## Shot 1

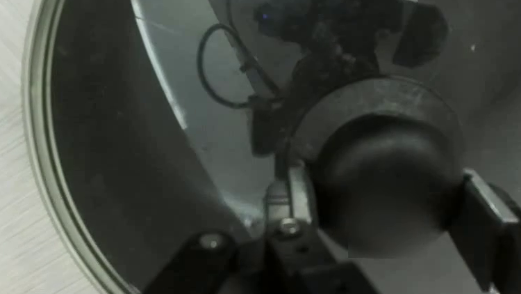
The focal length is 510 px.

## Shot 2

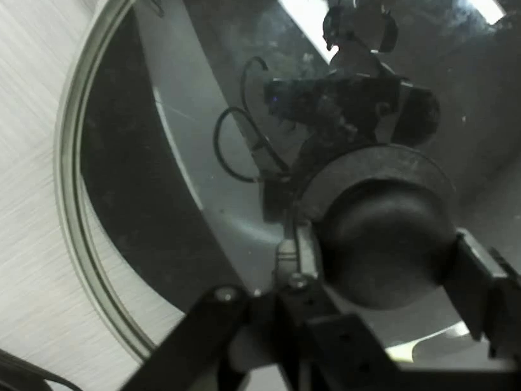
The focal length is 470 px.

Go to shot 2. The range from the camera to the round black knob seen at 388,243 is 0.151 m.
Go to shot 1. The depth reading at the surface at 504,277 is 0.128 m.
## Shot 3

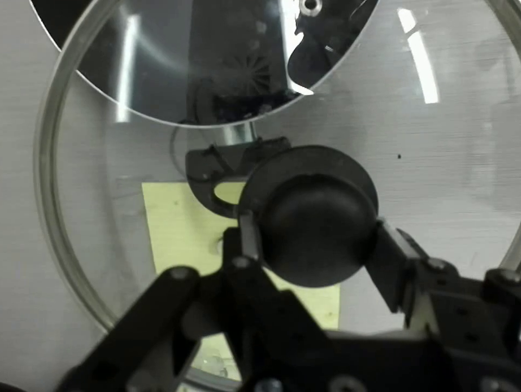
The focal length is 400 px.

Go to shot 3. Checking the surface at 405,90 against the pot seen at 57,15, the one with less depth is the pot seen at 57,15.
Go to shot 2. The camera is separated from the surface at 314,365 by 0.096 m.
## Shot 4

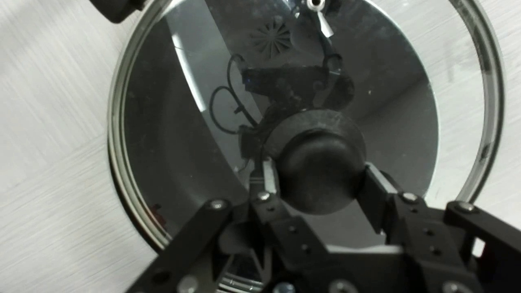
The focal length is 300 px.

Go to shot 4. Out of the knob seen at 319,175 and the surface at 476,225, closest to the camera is the surface at 476,225.
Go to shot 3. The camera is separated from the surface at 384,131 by 0.389 m.
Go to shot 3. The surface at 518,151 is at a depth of 0.386 m.
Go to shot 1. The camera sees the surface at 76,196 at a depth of 0.213 m.
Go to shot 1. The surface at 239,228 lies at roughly 0.226 m from the camera.
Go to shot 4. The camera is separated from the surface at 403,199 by 0.126 m.
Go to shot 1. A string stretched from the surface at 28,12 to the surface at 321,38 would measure 0.193 m.
